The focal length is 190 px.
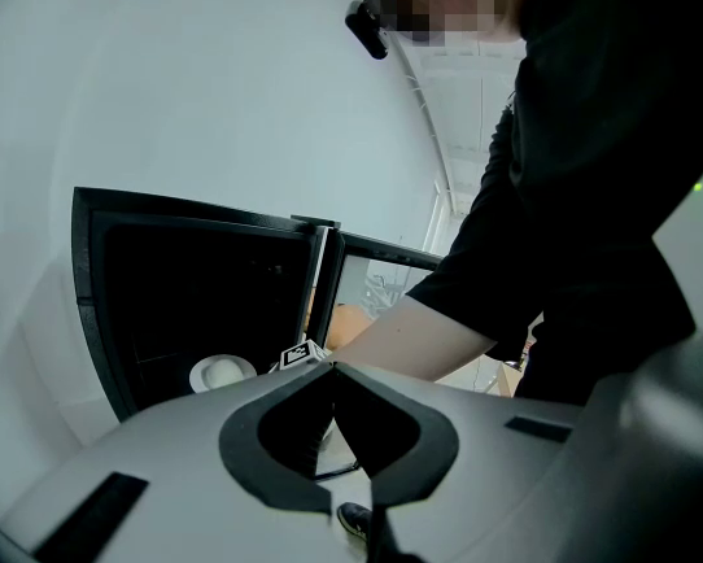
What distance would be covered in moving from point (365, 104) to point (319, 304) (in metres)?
1.427

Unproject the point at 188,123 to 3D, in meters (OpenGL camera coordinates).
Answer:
(-0.535, 0.524, -0.398)

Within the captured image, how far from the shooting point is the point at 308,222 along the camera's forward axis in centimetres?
34.9

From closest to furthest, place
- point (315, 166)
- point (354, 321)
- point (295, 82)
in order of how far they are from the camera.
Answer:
point (354, 321) → point (295, 82) → point (315, 166)

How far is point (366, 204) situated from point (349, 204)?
0.229 meters

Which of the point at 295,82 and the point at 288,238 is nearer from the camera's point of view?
the point at 288,238

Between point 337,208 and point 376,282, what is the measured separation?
2.926 ft

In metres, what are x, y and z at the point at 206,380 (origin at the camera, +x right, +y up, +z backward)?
(-0.298, -0.219, -0.330)

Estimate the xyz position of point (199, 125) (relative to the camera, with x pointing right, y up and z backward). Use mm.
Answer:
(-514, 535, -428)

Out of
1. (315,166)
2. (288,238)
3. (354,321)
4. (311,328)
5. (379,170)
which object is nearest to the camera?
(288,238)

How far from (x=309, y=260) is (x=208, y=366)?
1.097 feet

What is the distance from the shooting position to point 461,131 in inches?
82.54

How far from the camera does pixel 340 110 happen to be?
0.910 m

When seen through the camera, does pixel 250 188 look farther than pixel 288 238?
Yes

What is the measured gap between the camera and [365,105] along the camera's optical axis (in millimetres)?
1050

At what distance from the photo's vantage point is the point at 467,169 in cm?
297.0

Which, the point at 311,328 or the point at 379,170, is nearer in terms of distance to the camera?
the point at 311,328

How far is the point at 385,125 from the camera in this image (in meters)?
1.314

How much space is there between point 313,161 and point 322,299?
0.879 meters

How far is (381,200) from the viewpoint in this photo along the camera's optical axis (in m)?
1.662

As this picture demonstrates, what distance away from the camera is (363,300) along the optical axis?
496 millimetres

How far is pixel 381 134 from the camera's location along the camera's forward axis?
1.315 m

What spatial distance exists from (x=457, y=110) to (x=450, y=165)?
1413 millimetres
